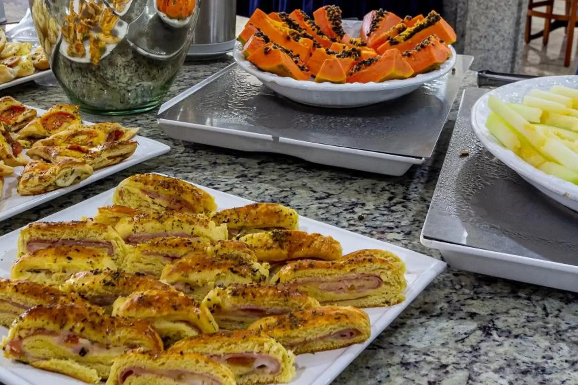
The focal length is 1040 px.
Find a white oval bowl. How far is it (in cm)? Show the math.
Location: (344, 89)
Edge pixels: (237, 65), (445, 75)
Span in pixels = √((445 - 237)² + (75 - 65)²) = 208 px
True span ≈ 26.3 cm
Distance = focal length · true span / span in pixels = 1040 · 26.3 / 208 = 131.5 cm
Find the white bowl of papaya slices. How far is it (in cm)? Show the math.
Location: (344, 56)
Edge pixels: (233, 56), (453, 56)
Span in pixels = 453 - 233 = 220 px
True span ≈ 28.8 cm
Distance = focal length · true span / span in pixels = 1040 · 28.8 / 220 = 136.1 cm
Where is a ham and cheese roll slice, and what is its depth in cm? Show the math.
Location: (76, 341)
Edge pixels: (3, 341), (161, 343)
Span in pixels = √((161 - 3)² + (343 - 341)²) = 158 px
True span ≈ 13.1 cm
Distance = focal length · true span / span in pixels = 1040 · 13.1 / 158 = 86.2 cm
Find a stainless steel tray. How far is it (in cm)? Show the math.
Location: (314, 127)
Edge pixels: (159, 115), (441, 127)
Span in pixels = √((441 - 159)² + (127 - 115)²) = 282 px
True span ≈ 35.3 cm
Distance = focal length · true span / span in pixels = 1040 · 35.3 / 282 = 130.2 cm
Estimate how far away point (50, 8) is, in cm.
134.3
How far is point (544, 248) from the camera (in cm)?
100.0
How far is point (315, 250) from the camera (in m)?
0.986
